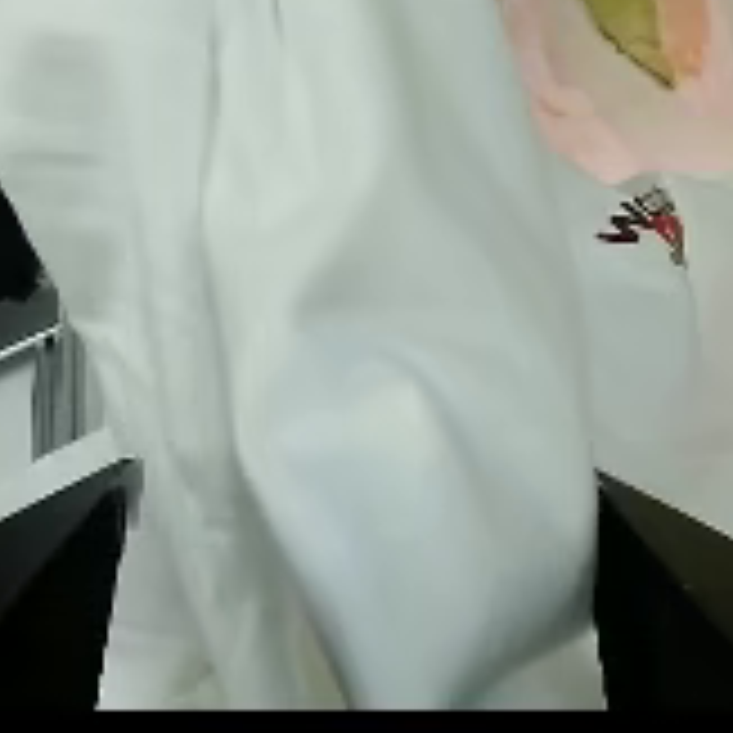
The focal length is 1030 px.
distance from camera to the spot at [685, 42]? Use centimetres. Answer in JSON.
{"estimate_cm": 51.3}
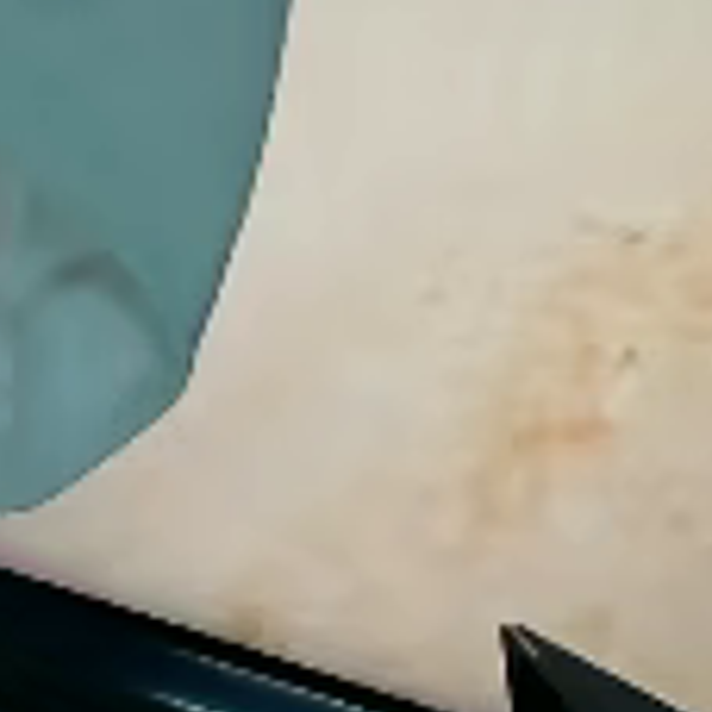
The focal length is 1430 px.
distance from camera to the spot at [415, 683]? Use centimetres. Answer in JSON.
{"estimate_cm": 25.8}
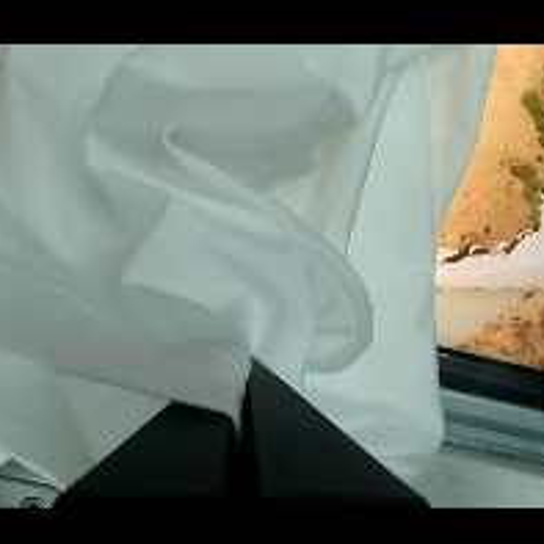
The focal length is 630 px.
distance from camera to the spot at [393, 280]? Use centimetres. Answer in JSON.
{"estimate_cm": 37.3}
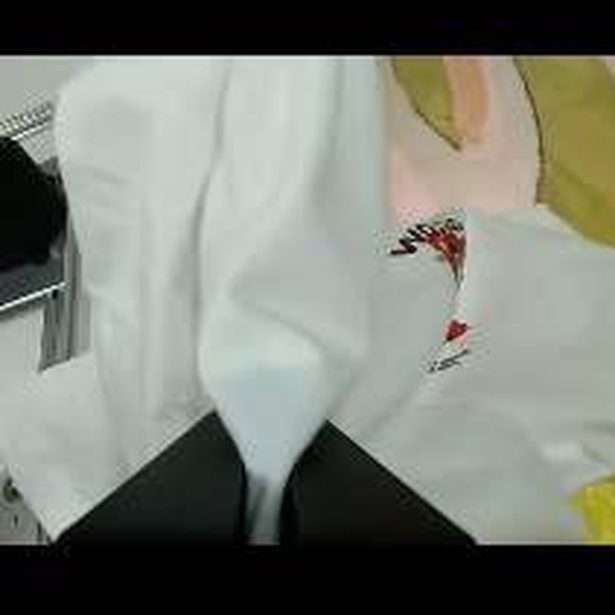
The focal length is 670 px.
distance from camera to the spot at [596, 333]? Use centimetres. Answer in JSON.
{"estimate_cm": 39.1}
